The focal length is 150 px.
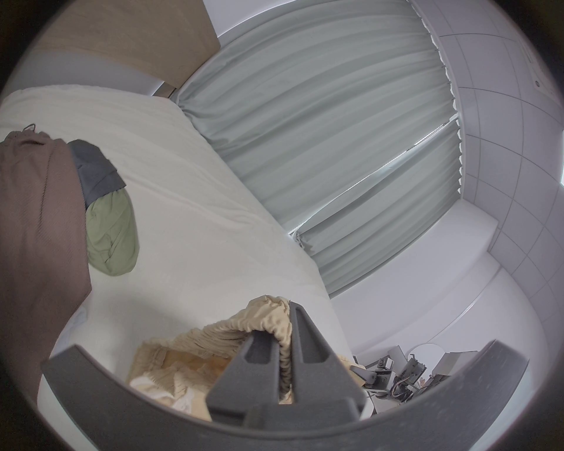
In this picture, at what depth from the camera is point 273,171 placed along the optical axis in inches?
43.57

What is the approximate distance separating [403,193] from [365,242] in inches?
27.42

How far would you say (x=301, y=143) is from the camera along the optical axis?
1.013m

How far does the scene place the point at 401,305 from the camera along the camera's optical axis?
1.527 meters

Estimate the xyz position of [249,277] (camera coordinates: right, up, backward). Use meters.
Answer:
(-0.106, -0.171, -0.481)

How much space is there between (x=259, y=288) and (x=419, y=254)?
2310mm

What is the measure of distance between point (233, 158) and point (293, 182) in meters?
0.492

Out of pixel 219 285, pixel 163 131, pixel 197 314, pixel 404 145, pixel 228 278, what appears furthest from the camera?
pixel 404 145

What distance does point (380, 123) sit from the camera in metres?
0.962

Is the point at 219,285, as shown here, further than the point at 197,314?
Yes

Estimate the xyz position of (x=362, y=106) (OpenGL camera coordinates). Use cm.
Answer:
(60.9, 90.5, -88.8)

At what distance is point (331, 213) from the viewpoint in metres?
1.363

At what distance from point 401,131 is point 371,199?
703 millimetres

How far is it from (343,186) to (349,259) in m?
0.914

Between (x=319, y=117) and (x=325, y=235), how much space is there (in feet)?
3.388

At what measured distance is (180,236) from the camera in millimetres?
326

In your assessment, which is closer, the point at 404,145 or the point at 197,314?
the point at 197,314

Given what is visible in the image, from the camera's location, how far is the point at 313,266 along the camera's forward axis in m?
1.473

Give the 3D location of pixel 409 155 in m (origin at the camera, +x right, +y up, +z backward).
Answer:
(1.244, 0.689, -1.129)

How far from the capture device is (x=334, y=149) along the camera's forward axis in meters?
1.055

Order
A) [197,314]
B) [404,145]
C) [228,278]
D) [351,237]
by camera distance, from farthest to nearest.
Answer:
1. [351,237]
2. [404,145]
3. [228,278]
4. [197,314]
